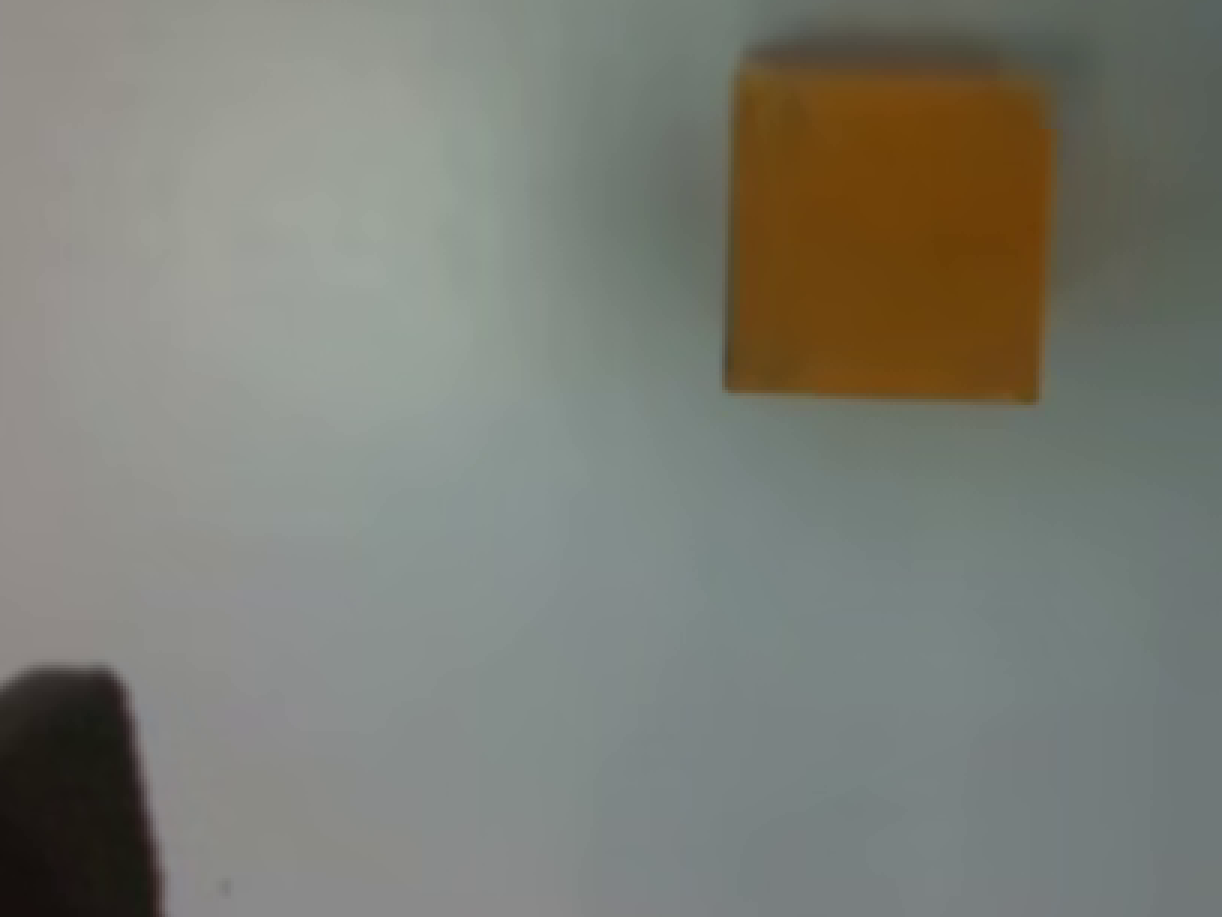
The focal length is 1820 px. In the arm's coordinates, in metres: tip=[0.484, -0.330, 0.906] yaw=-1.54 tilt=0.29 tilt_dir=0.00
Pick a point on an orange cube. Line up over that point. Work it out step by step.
Orange cube: at (891, 232)
Where the gripper would land: (796, 424)
Gap right in the picture: about 0.011 m
Gap up in the picture: about 0.024 m
Picture right, in the arm's axes = (cos(yaw), sin(yaw)) = (cos(-1.54), sin(-1.54)) = (0.031, -1.000)
Picture up, in the arm's axes = (-sin(yaw), cos(yaw)) = (1.000, 0.031)
Move = gap right * picture right + gap up * picture up = 0.011 * (0.031, -1.000) + 0.024 * (1.000, 0.031) = (0.024, -0.010) m
Goal = tip + move = (0.484, -0.330) + (0.024, -0.010) = (0.508, -0.340) m
Length of the move = sqrt(0.024^2 + (-0.010)^2) = 0.026 m
Lined up already (within 0.02 m)? 0.026 >= 0.02, so no
